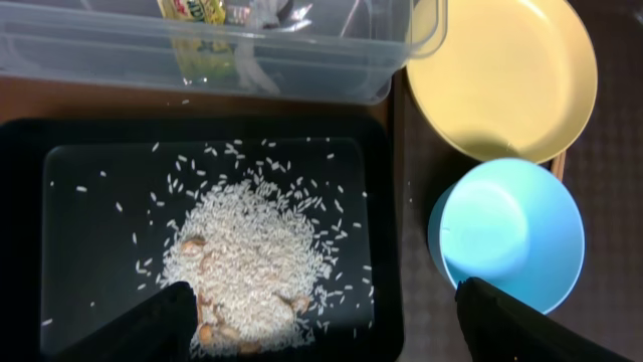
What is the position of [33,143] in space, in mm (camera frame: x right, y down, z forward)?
(-207, -27, 230)

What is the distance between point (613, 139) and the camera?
319 millimetres

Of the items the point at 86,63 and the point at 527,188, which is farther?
the point at 527,188

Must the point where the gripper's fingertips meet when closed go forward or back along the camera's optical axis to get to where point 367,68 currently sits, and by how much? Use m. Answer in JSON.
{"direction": "forward", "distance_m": 0.119}

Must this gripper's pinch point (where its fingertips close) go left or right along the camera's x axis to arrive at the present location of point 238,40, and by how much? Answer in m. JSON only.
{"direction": "left", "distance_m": 0.046}

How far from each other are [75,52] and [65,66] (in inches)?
1.66

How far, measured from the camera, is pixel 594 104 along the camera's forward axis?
29.2cm

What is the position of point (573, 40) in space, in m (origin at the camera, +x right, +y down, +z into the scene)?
(0.235, -0.133, 0.304)

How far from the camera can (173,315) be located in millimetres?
84

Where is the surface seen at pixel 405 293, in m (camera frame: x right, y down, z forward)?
(0.068, 0.094, 0.274)

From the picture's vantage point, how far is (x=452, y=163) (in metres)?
0.292

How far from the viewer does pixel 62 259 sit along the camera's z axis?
0.239m

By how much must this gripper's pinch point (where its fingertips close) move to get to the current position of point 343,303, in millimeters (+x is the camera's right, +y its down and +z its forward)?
(17, 65, 171)

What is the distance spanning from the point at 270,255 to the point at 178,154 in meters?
0.109

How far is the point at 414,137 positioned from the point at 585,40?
187 mm

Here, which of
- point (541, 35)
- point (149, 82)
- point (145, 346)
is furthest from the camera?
point (541, 35)

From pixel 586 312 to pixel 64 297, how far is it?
436mm

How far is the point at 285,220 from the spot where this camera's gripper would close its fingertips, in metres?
0.172

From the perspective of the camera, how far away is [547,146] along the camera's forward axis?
29.4 cm

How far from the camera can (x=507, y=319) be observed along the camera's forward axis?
0.066 m

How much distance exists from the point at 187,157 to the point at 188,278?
94 mm

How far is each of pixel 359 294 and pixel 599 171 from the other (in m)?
0.263

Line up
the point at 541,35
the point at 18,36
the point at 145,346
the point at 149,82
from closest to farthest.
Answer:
the point at 145,346
the point at 18,36
the point at 149,82
the point at 541,35

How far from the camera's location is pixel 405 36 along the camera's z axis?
0.703ft

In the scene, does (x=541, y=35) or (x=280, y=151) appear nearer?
(x=280, y=151)

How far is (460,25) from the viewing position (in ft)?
1.003
